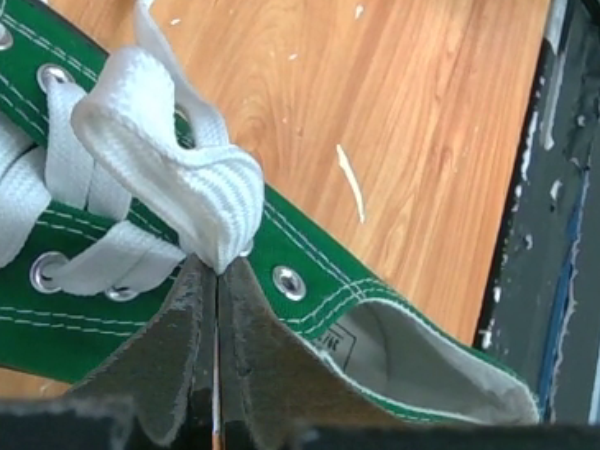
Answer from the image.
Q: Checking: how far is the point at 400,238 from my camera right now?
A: 310 mm from the camera.
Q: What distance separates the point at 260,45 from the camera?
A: 252 mm or so.
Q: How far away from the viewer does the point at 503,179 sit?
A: Looks like 375 mm.
